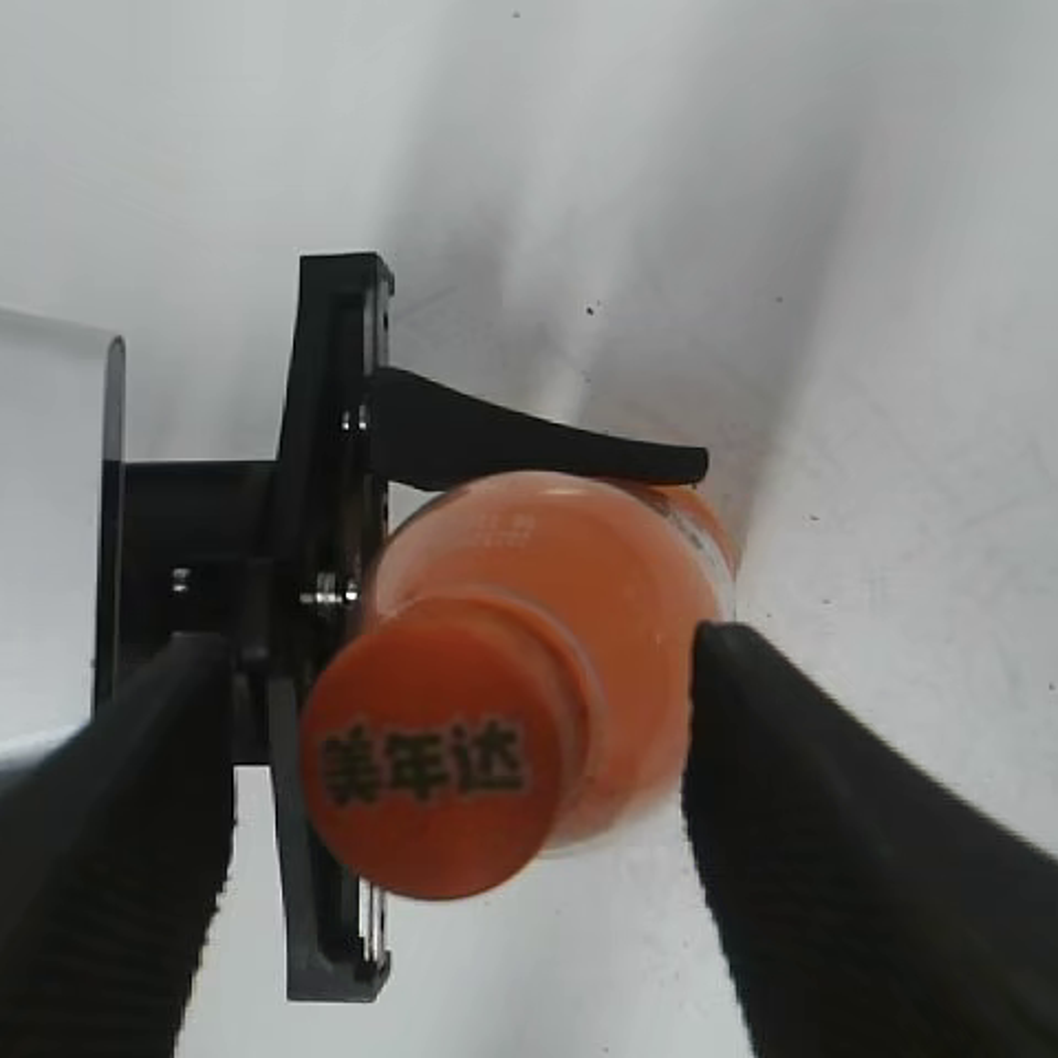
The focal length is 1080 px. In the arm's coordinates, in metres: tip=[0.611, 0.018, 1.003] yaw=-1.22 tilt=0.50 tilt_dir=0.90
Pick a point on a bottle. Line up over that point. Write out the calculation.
Bottle: pixel (503, 710)
Spot straight below the gripper: (461, 715)
Error right in the image ≈ 0.006 m
Error up in the image ≈ 0.003 m
Image right, in the arm's axes = (cos(yaw), sin(yaw)) = (cos(-1.22), sin(-1.22)) = (0.344, -0.939)
Image up, in the arm's axes = (-sin(yaw), cos(yaw)) = (0.939, 0.344)
Move = error right · image right + error up · image up = 0.006 · (0.344, -0.939) + 0.003 · (0.939, 0.344) = (0.005, -0.005) m
Target = tip + move = (0.611, 0.018) + (0.005, -0.005) = (0.616, 0.013) m
Distance to move = √(0.005² + (-0.005)²) = 0.007 m
Already lined up (within 0.02 m)? 0.007 < 0.02, so yes
